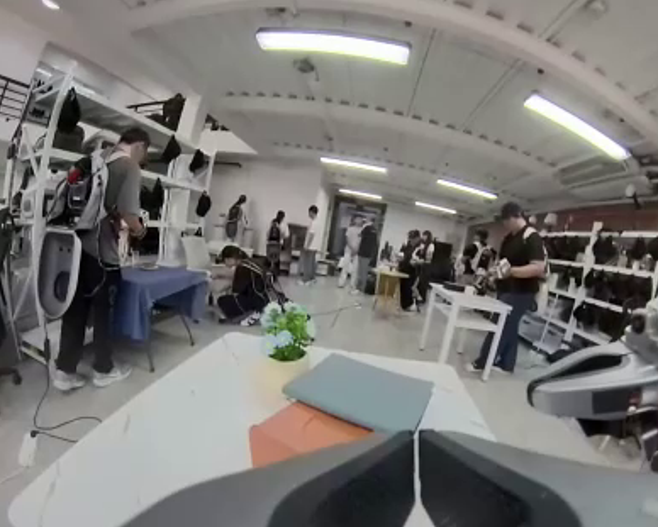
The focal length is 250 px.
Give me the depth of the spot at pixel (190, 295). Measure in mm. Around 2208 mm.
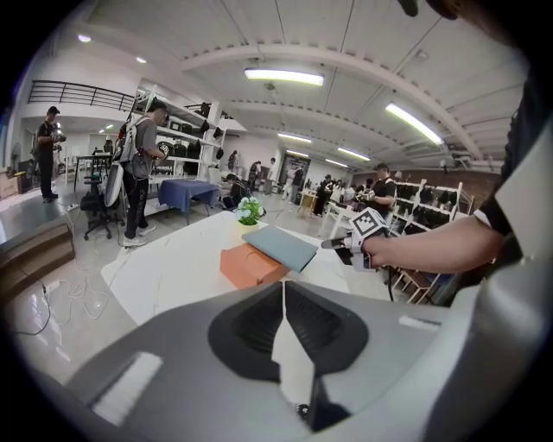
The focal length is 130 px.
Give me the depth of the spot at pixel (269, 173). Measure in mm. Around 5176 mm.
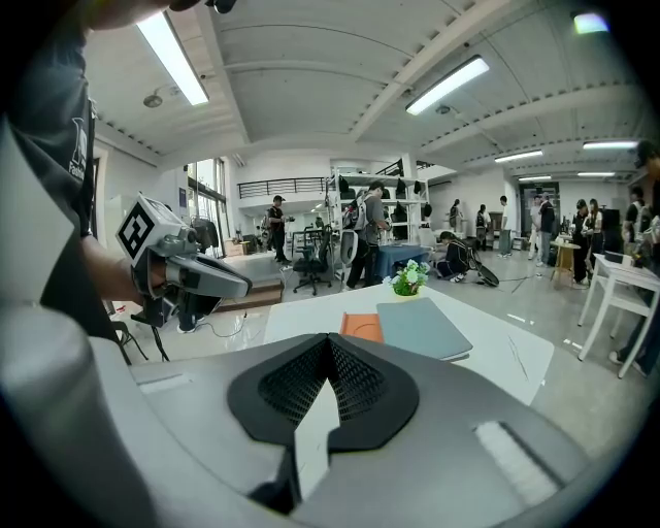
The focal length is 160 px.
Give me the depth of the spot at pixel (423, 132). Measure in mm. Around 2407 mm.
